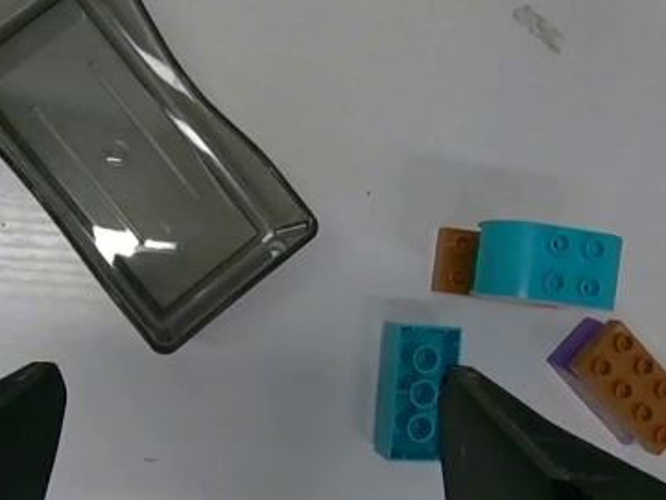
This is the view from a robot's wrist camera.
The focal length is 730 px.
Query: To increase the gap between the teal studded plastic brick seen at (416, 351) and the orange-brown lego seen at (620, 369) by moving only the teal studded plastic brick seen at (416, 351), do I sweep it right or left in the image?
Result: left
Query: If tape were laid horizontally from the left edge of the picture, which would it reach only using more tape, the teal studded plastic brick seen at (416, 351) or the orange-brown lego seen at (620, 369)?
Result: the orange-brown lego
